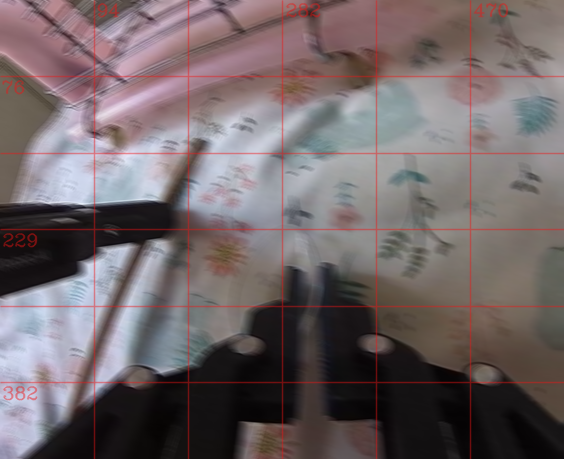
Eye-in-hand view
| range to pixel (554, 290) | 87 millimeters. |
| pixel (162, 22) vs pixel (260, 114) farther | Pixel (162, 22). |
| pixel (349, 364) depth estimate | 78 millimeters. |
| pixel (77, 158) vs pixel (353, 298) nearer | Pixel (353, 298). |
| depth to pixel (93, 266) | 205 millimeters. |
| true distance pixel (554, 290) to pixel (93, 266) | 240 millimeters. |
